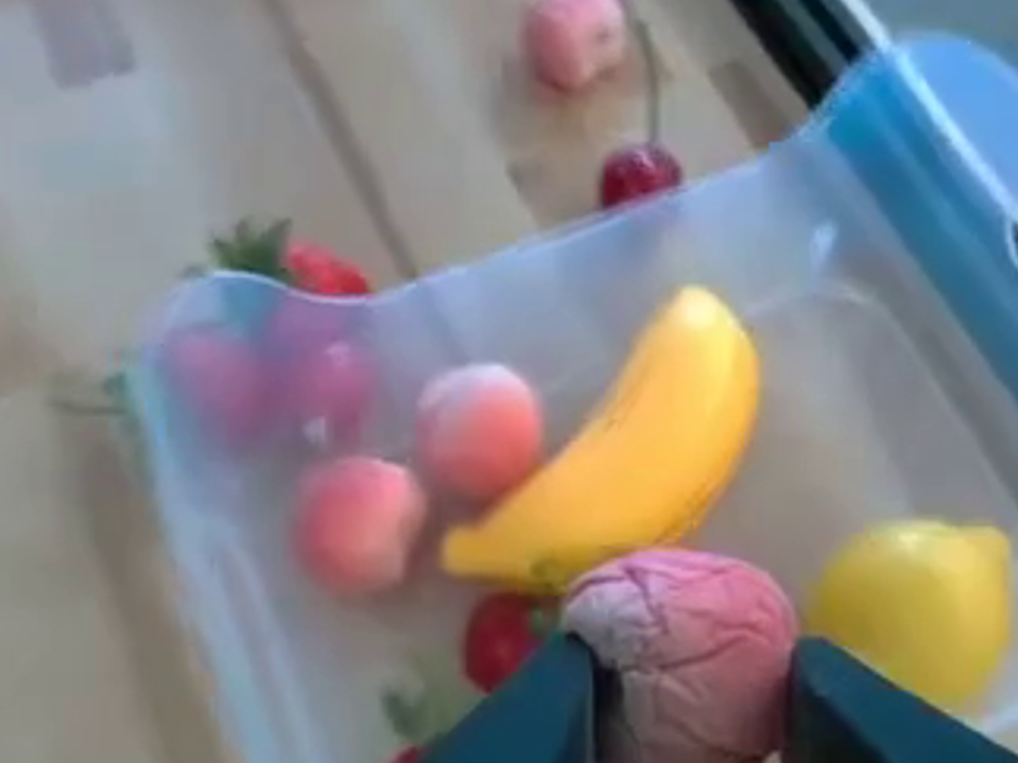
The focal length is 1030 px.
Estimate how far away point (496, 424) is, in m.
0.240
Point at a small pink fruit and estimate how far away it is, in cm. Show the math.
Location: (360, 506)
Opposite edges: (359, 458), (359, 594)
Span in pixels = 594 − 458 = 136 px
Real span ≈ 3.2 cm
Depth = focal length × real span / span in pixels = 1030 × 3.2 / 136 = 24.2 cm
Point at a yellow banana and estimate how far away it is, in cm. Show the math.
Location: (628, 487)
Opposite edges: (517, 585), (750, 341)
Span in pixels = √((750 − 517)² + (585 − 341)²) = 337 px
Real span ≈ 8.2 cm
Depth = focal length × real span / span in pixels = 1030 × 8.2 / 337 = 25.1 cm
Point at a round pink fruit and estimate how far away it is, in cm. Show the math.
Location: (572, 33)
Opposite edges: (524, 34), (625, 34)
Span in pixels = 625 − 524 = 101 px
Real span ≈ 3.0 cm
Depth = focal length × real span / span in pixels = 1030 × 3.0 / 101 = 30.6 cm
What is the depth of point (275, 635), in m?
0.251
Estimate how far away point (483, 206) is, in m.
0.300
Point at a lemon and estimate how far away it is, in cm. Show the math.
Location: (909, 603)
Opposite edges: (838, 549), (1010, 641)
Span in pixels = √((1010 − 838)² + (641 − 549)²) = 195 px
Real span ≈ 4.1 cm
Depth = focal length × real span / span in pixels = 1030 × 4.1 / 195 = 21.7 cm
